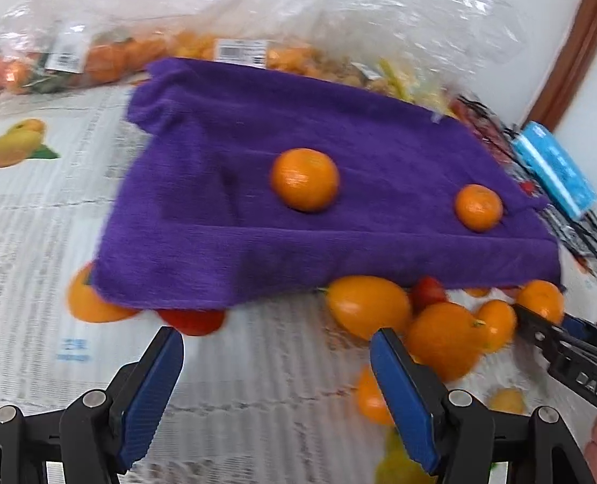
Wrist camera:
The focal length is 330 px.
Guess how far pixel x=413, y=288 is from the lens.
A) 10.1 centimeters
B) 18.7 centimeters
B

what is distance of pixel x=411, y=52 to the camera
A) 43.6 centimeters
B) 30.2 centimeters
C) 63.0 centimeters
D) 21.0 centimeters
B

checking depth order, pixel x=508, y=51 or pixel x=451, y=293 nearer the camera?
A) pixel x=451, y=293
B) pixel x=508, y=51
A

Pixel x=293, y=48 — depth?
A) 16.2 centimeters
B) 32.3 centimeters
B

